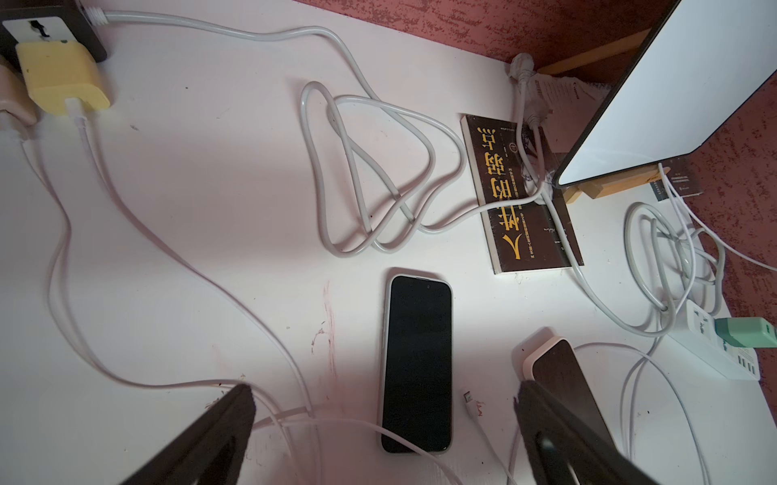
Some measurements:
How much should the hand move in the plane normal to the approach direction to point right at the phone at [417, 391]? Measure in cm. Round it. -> 3 centimetres to the right and 14 centimetres down.
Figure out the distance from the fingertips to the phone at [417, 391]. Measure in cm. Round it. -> 18 centimetres.
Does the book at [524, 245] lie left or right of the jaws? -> Right.
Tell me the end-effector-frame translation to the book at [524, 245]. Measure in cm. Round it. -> 18 centimetres to the right, 7 centimetres down and 24 centimetres forward.
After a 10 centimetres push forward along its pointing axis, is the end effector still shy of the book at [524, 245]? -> Yes.
